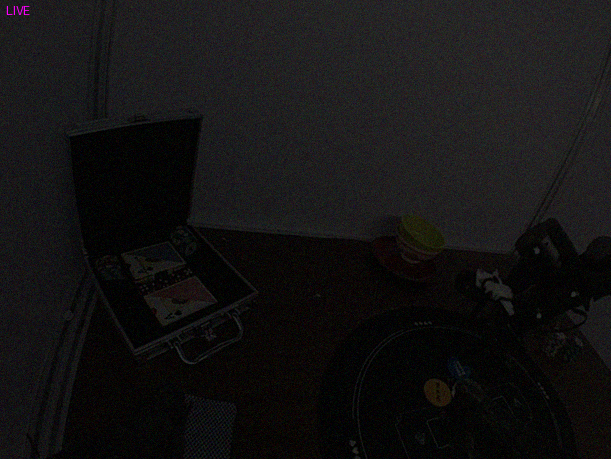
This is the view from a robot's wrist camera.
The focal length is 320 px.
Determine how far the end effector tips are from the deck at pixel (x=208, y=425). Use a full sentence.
The straight-line distance between the gripper tips and the deck at pixel (x=208, y=425) is 0.282 metres.
